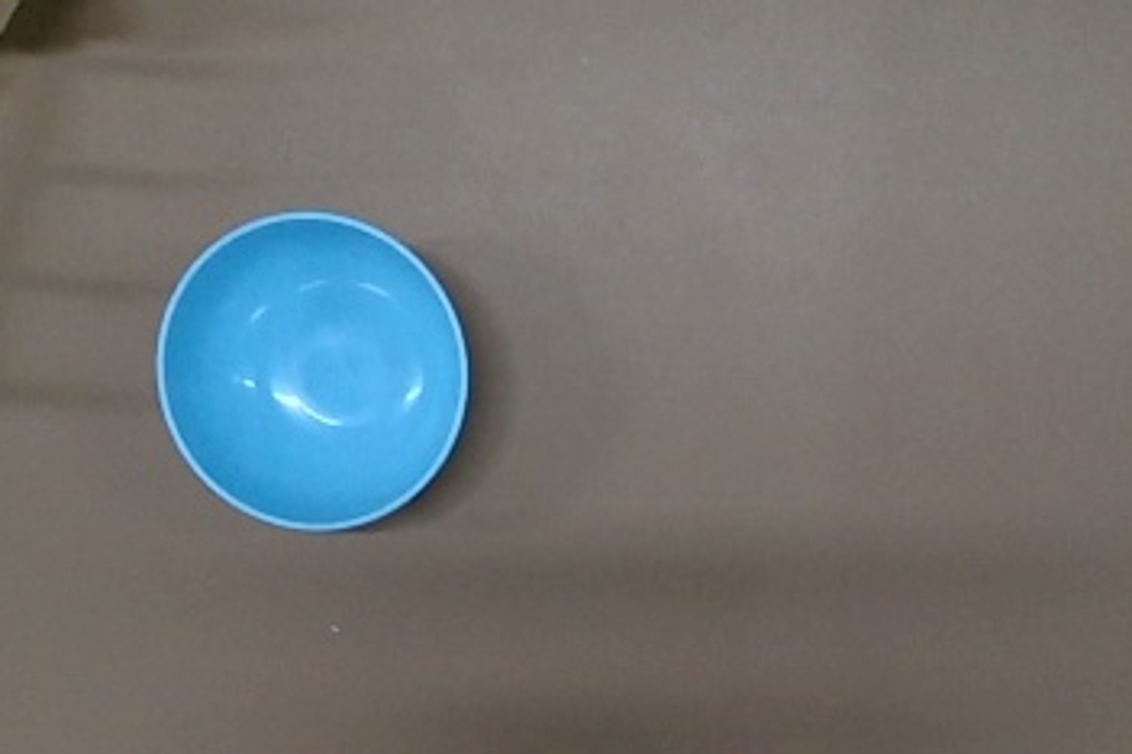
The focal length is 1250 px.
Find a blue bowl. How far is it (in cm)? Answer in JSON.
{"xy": [314, 346], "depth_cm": 56.4}
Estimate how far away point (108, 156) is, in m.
0.573
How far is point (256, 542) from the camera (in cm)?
59.4
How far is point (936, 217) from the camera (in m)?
0.551
